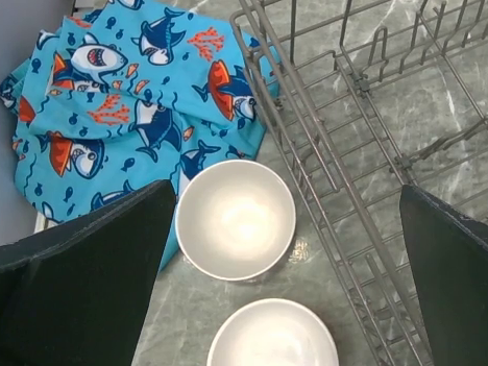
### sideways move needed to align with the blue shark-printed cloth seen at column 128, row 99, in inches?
7.5 left

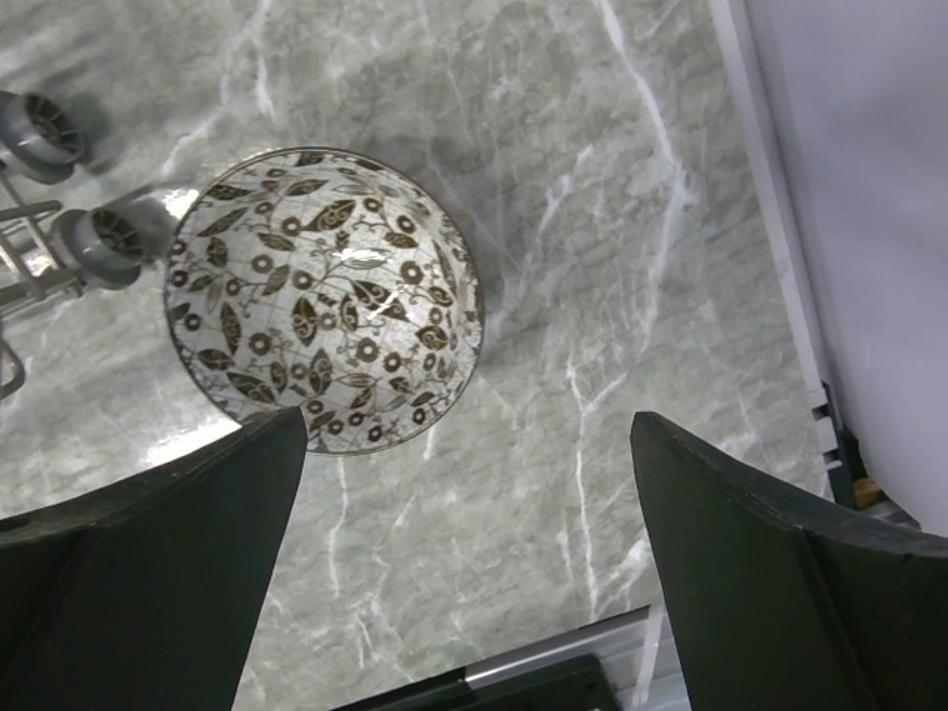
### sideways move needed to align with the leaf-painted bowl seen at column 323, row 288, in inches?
2.7 left

